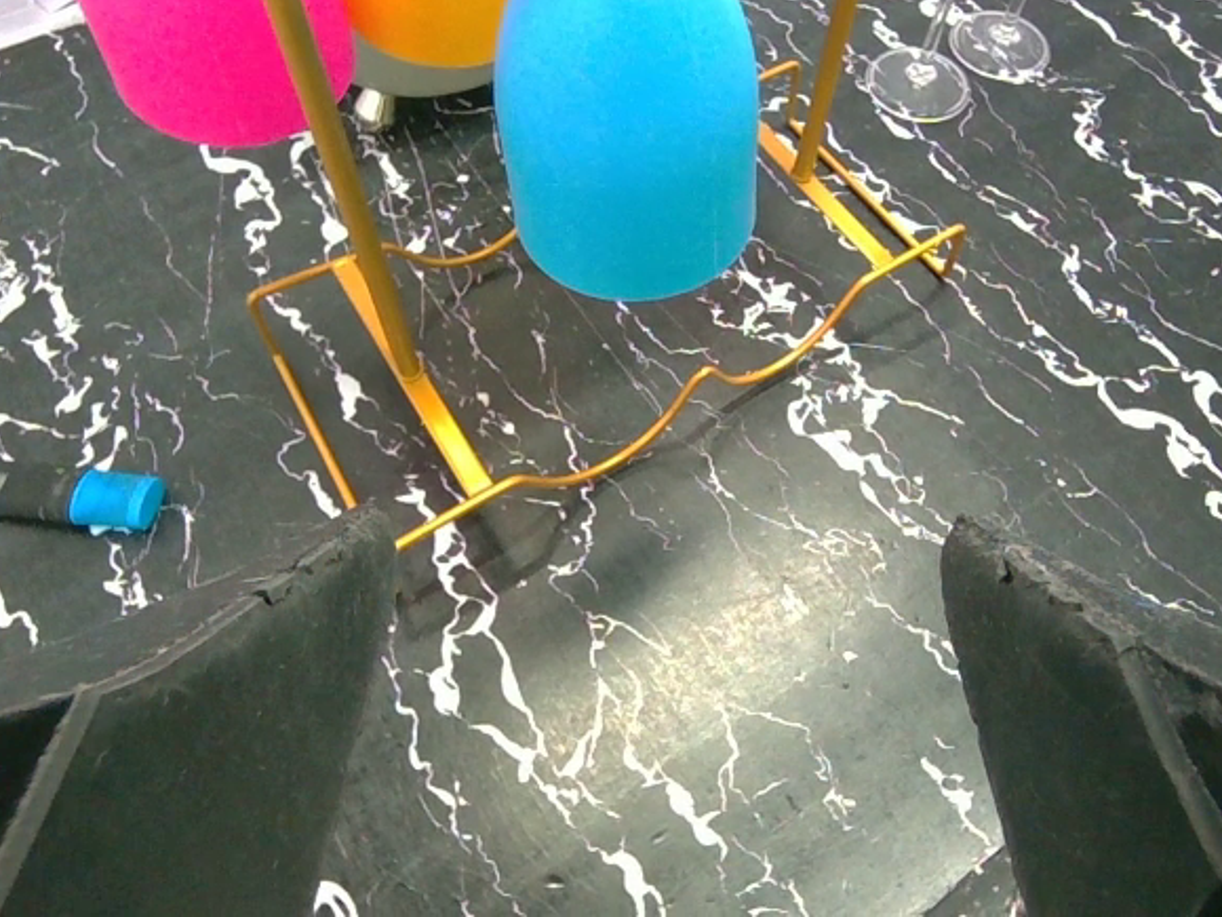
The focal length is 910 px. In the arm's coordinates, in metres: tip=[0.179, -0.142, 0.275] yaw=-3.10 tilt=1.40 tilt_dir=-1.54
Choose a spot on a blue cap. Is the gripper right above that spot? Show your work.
Blue cap: at (116, 500)
Where the gripper would land: (635, 782)
Error right in the image: about -0.240 m
Error up in the image: about 0.114 m
Image right, in the arm's axes = (cos(yaw), sin(yaw)) = (cos(-3.10), sin(-3.10)) = (-0.999, -0.042)
Image up, in the arm's axes = (-sin(yaw), cos(yaw)) = (0.042, -0.999)
Move = error right * image right + error up * image up = -0.240 * (-0.999, -0.042) + 0.114 * (0.042, -0.999) = (0.245, -0.104) m
Target = tip + move = (0.179, -0.142) + (0.245, -0.104) = (0.424, -0.246) m
Length of the move = sqrt(0.245^2 + (-0.104)^2) = 0.266 m
Lined up (within 0.02 m)? 0.266 >= 0.02, so no
